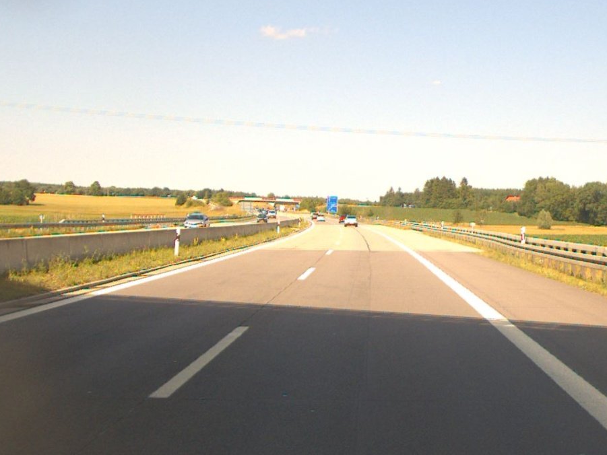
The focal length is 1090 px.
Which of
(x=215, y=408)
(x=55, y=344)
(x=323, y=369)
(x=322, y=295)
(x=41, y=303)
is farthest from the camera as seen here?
(x=322, y=295)

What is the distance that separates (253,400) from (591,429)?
293 centimetres

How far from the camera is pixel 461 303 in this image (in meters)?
19.6

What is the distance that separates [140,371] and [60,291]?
12.1 metres

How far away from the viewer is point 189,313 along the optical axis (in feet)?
58.3

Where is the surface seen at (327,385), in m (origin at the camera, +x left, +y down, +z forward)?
(-0.23, 1.39, 10.08)

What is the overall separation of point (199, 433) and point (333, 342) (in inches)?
226

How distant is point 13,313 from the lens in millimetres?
17347

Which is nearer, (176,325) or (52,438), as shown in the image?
(52,438)

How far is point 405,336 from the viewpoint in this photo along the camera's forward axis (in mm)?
14146

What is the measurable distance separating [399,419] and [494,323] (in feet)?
25.5

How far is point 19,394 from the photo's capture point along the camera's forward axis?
971 centimetres

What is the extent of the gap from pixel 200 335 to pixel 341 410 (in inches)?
238

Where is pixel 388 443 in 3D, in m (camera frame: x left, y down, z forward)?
(-0.58, 1.41, 7.46)

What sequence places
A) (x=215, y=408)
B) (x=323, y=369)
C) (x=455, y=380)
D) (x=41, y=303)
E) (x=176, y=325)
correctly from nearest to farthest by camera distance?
(x=215, y=408), (x=455, y=380), (x=323, y=369), (x=176, y=325), (x=41, y=303)

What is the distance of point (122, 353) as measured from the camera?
12.6 m

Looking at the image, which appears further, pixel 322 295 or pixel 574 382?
pixel 322 295

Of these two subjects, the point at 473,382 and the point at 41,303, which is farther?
the point at 41,303

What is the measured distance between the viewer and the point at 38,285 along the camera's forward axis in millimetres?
22912

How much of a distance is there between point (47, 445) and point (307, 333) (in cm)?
725

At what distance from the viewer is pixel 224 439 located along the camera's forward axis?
302 inches

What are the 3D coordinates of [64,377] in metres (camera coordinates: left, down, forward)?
(2.27, 1.37, 10.67)

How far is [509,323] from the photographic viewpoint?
1597 centimetres
